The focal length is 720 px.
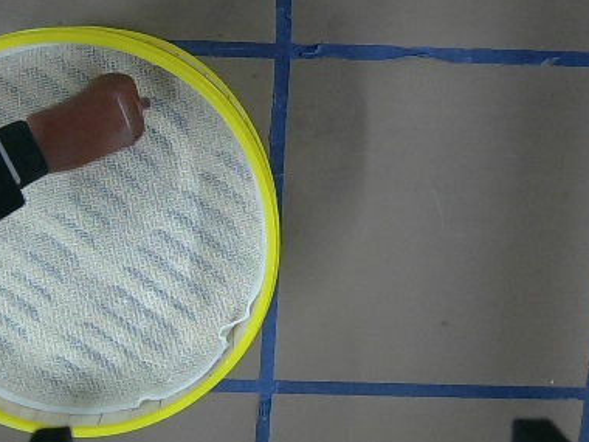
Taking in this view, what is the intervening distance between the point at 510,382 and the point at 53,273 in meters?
0.333

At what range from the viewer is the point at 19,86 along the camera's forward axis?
1.238 ft

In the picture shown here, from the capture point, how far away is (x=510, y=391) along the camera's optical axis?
542 mm

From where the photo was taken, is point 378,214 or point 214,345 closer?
point 214,345

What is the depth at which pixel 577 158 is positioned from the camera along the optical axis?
50.4cm

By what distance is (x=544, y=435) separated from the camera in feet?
0.466

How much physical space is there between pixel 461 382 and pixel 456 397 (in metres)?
0.012

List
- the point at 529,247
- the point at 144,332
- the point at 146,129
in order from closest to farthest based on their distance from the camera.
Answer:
the point at 146,129
the point at 144,332
the point at 529,247

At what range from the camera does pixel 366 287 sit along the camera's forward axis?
1.686 ft

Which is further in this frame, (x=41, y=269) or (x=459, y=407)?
(x=459, y=407)

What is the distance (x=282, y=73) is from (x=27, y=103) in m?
0.169

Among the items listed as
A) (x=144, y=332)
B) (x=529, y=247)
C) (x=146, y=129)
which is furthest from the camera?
(x=529, y=247)

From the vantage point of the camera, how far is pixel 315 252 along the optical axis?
19.86 inches

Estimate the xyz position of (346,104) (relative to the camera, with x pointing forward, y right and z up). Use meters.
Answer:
(0.481, 0.034, 0.078)

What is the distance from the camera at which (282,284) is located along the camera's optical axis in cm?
50.9

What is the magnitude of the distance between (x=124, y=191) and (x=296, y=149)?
133 millimetres

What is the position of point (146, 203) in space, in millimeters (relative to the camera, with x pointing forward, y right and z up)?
(403, -84, 10)

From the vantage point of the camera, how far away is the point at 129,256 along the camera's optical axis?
0.409 meters

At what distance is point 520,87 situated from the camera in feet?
1.603

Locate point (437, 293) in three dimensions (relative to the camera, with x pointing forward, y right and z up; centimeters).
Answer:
(51.9, 10.0, -5.1)

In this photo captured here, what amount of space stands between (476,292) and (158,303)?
9.09 inches

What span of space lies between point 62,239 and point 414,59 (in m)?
0.252

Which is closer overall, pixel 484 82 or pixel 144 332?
pixel 144 332
